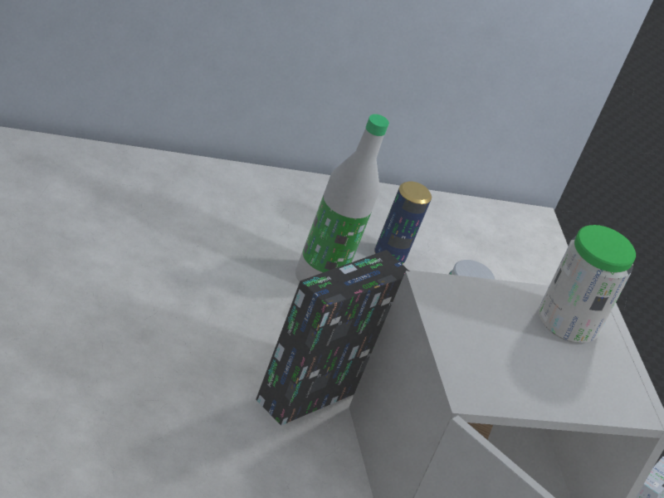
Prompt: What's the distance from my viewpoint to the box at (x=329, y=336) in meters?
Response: 2.40 m

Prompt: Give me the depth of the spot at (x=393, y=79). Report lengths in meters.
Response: 2.89 m

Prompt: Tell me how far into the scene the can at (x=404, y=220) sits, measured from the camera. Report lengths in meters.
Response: 2.77 m

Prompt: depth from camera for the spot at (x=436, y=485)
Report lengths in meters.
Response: 2.24 m

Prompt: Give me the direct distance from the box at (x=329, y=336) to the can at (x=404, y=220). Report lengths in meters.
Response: 0.42 m

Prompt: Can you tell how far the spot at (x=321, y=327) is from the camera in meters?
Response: 2.37 m

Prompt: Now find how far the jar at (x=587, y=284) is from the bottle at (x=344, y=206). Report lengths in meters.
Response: 0.45 m

